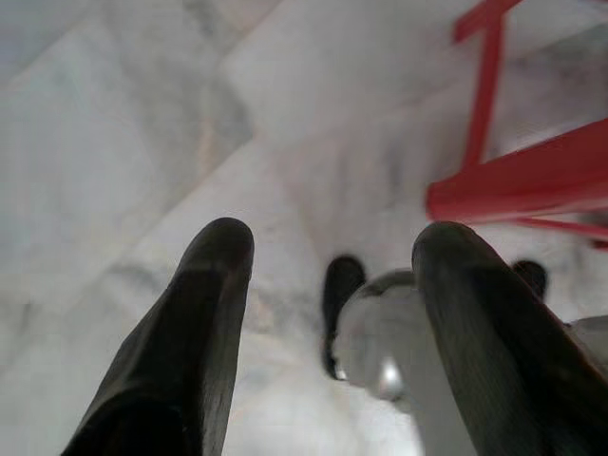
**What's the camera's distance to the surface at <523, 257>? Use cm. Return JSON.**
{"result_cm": 62}

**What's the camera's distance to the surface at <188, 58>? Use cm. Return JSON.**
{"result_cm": 63}

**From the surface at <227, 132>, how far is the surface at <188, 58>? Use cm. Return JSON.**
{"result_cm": 14}

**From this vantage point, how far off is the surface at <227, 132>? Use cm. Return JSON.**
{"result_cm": 62}

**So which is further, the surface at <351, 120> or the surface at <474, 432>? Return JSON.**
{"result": "surface at <351, 120>"}

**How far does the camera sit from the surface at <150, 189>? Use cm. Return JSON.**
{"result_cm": 63}

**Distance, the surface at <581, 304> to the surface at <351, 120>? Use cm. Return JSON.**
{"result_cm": 47}

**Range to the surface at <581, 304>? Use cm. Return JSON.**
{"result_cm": 62}

